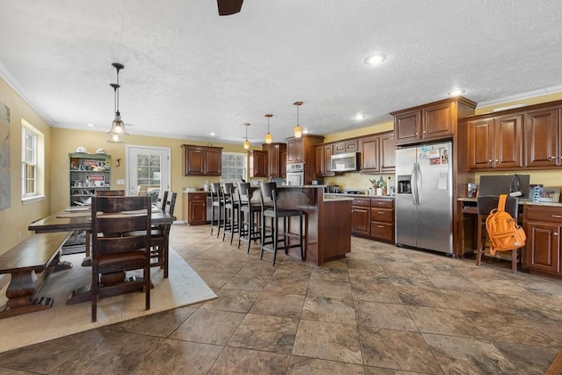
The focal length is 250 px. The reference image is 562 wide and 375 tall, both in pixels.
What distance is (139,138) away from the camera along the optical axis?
6602 millimetres

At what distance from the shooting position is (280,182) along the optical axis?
7.50m

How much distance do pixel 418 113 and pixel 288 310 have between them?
385cm

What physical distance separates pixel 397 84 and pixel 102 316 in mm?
4126

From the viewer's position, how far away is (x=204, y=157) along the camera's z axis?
7214mm

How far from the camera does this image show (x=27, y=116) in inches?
159

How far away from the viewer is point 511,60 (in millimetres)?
2724

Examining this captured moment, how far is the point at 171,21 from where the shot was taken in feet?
6.97

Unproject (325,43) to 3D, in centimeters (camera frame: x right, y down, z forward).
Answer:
(43, -139, 243)

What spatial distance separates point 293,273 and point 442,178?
2.80 metres

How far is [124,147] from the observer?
6.42 m

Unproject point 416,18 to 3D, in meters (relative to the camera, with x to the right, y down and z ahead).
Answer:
(1.11, -1.38, 2.06)

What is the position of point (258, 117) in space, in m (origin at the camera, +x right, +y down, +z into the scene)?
(-0.45, -1.42, 5.11)

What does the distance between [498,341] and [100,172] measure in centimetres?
740

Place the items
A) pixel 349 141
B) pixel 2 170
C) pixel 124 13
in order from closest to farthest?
pixel 124 13
pixel 2 170
pixel 349 141

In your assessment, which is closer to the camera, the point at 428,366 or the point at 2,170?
the point at 428,366

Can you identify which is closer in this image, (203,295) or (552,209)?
(203,295)

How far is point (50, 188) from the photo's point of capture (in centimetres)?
558

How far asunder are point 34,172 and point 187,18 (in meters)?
5.00

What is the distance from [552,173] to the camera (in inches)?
138

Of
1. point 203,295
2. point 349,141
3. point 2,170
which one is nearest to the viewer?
point 203,295

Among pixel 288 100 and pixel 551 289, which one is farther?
pixel 288 100

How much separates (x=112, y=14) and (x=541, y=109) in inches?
199
